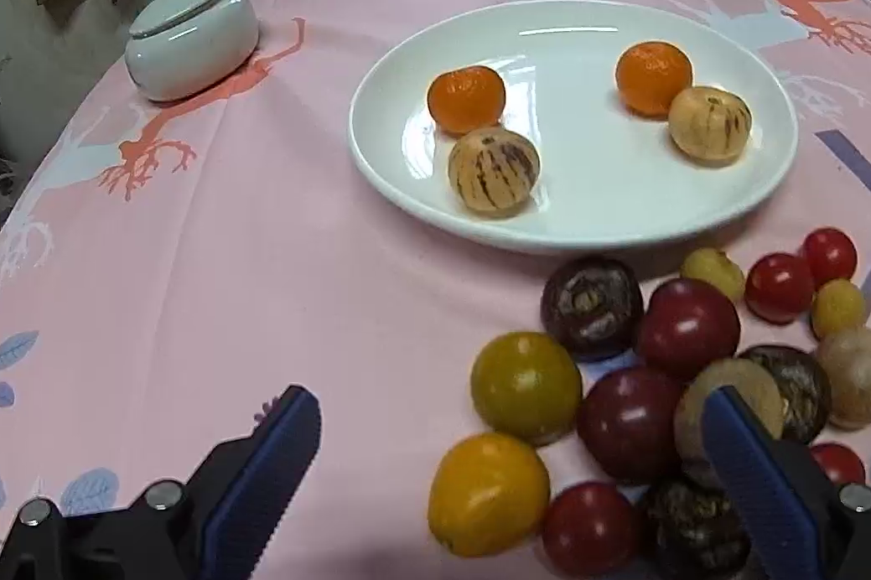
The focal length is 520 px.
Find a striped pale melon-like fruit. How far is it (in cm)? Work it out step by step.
Position in the image: (492, 163)
Edges: (448, 170), (539, 170)
Size in the image = 539 - 448 = 91 px
Physical size ≈ 4.1 cm
Depth = focal length · physical size / size in the image = 520 · 4.1 / 91 = 23.4 cm
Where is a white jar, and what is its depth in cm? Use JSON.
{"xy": [199, 30], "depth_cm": 36.1}
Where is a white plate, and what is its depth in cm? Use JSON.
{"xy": [614, 185], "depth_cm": 25.9}
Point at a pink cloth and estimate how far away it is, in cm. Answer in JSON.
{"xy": [189, 261], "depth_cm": 25.0}
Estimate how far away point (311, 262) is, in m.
0.246
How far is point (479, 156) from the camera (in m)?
0.225
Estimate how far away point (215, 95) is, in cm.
38.1
